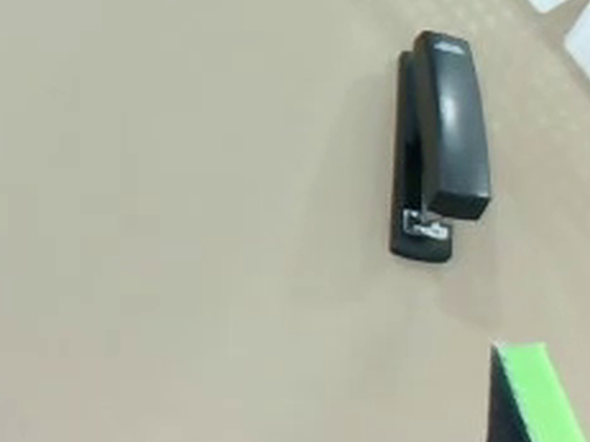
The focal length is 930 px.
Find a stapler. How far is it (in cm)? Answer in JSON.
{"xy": [443, 144], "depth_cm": 42.7}
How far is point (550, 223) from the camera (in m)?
0.48
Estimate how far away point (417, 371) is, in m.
0.43
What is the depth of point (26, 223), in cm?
44.1
